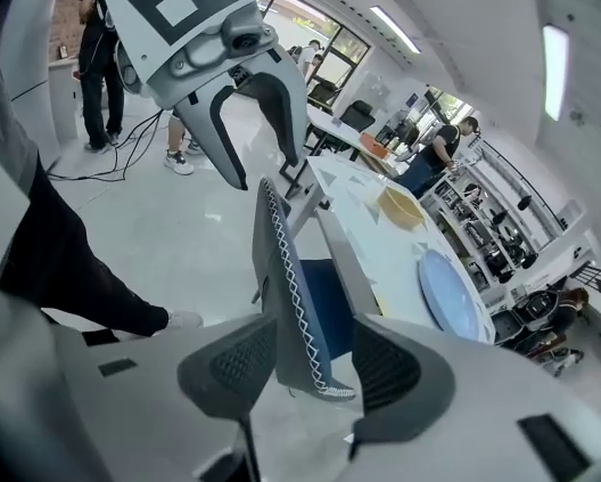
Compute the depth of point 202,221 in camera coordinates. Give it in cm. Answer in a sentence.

Seen from the camera, point 202,221 lies at a depth of 105.8 cm.

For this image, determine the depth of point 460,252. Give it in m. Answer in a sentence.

The z-distance from the camera to point 460,252 is 1.594 m.

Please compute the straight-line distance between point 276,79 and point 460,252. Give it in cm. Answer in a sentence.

A string stretched from point 276,79 to point 460,252 would measure 247.9 cm.

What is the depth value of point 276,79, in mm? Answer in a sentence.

Point 276,79 appears at a camera distance of 109 mm.

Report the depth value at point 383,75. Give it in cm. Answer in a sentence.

Looking through the camera, point 383,75 is about 296.4 cm away.

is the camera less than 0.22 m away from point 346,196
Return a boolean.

false

